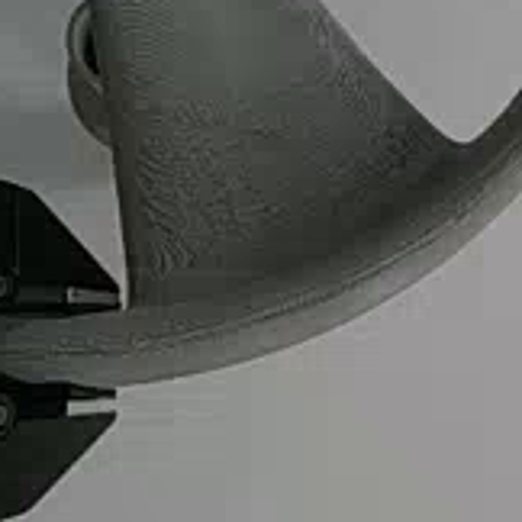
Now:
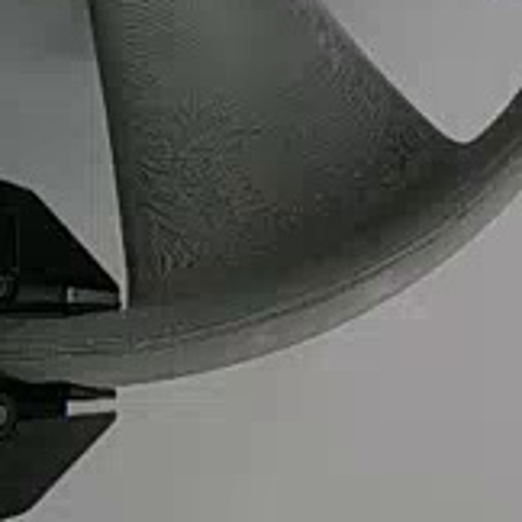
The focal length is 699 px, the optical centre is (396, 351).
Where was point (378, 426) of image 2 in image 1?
[365, 461]
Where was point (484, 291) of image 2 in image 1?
[448, 348]
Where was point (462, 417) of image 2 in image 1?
[433, 451]
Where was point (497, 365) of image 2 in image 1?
[461, 408]
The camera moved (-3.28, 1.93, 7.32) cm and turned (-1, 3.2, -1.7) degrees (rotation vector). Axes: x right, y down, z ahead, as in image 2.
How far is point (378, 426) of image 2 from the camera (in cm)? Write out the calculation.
Match in image 1: (365, 461)
Lens distortion: small
Corrected for the turn = (365, 461) rotated by (1, -3.2, 1.7) degrees = (323, 447)
Parallax in x = 323 - 378 = -55 px
Pixels from centre = 323 - 396 = -73 px
Depth = (focal length × move right - pixels from centre × move ahead) / parallax = (699 × (-3.28) - (-73) × 7.32) / (-55) = (-2292.72 - (-534.36)) / (-55) = -1758.36 / (-55) = 32.0 cm
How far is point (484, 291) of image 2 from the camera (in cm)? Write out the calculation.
Match in image 1: (448, 348)
Lens distortion: small
Corrected for the turn = (448, 348) rotated by (1, -3.2, 1.7) degrees = (409, 337)
Parallax in x = 409 - 484 = -75 px
Pixels from centre = 409 - 396 = 13 px
Depth = (focal length × move right - pixels from centre × move ahead) / parallax = (699 × (-3.28) - 13 × 7.32) / (-75) = (-2292.72 - 95.16) / (-75) = -2387.88 / (-75) = 31.8 cm
